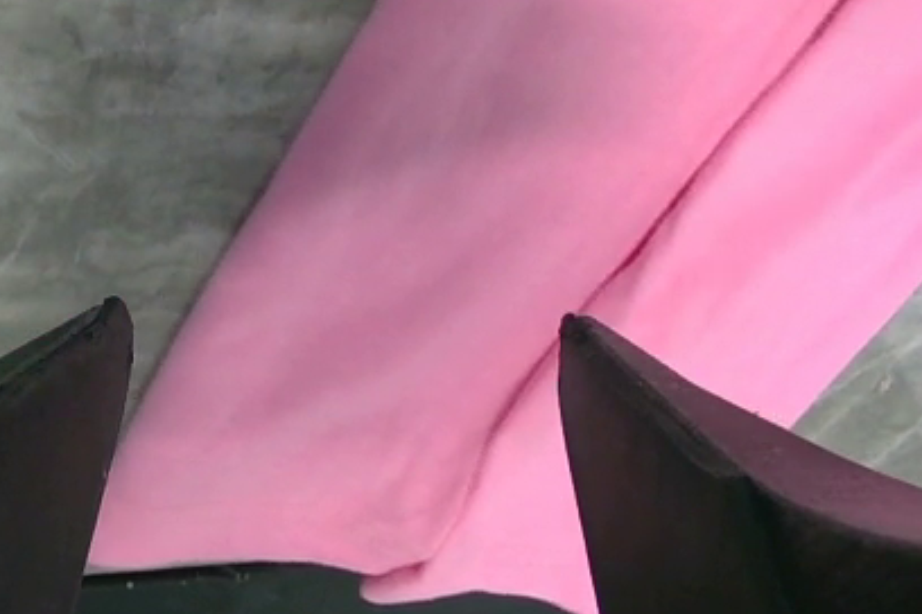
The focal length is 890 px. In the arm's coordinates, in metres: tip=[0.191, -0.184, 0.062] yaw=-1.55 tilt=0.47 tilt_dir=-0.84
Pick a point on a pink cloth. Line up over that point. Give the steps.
Pink cloth: pixel (609, 104)
Going straight down, the gripper lands at: (262, 176)
Offset right in the image ≈ 0.084 m
Offset up in the image ≈ 0.005 m
Image right, in the arm's axes = (cos(yaw), sin(yaw)) = (cos(-1.55), sin(-1.55)) = (0.021, -1.000)
Image up, in the arm's axes = (-sin(yaw), cos(yaw)) = (1.000, 0.021)
Move = offset right * image right + offset up * image up = 0.084 * (0.021, -1.000) + 0.005 * (1.000, 0.021) = (0.007, -0.084) m
New position = tip + move = (0.191, -0.184) + (0.007, -0.084) = (0.198, -0.268) m
Length of the move = sqrt(0.007^2 + (-0.084)^2) = 0.084 m
Lined up before the move (within 0.02 m)? 0.084 >= 0.02, so no
